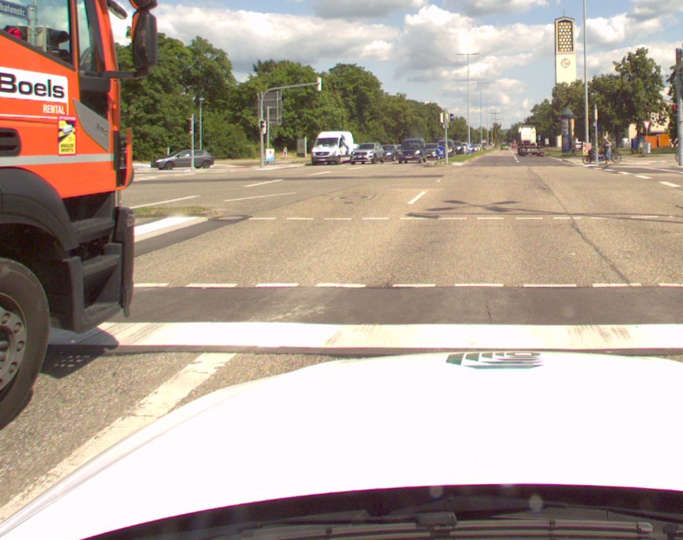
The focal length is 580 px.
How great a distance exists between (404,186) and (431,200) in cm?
395

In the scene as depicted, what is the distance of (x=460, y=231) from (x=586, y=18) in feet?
113

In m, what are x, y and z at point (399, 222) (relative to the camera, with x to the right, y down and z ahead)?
(1.01, -0.78, 10.26)

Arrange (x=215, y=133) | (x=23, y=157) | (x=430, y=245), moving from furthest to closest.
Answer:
(x=215, y=133) > (x=430, y=245) > (x=23, y=157)

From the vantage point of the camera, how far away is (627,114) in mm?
47136

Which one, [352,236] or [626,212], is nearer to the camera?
[352,236]

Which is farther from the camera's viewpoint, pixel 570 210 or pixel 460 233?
pixel 570 210

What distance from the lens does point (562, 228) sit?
8785 mm

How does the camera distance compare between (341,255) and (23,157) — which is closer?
(23,157)

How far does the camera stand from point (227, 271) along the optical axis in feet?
23.6

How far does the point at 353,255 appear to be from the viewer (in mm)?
7560

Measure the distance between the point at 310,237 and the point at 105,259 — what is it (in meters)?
4.84

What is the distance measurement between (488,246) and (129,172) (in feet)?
15.0

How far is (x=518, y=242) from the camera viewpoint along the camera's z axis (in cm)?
786

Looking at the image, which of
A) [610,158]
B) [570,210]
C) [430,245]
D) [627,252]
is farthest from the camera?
[610,158]

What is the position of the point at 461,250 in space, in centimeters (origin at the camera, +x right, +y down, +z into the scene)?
(161, -21, 783)

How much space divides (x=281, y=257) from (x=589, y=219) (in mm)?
5327

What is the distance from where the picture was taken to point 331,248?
812 centimetres

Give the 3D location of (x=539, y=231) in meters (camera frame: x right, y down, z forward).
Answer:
(3.05, -0.51, 8.72)

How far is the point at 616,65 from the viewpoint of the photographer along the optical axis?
47026mm

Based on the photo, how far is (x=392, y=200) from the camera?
13.6m

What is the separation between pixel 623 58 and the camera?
46.3m

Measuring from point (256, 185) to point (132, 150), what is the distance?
53.9 feet
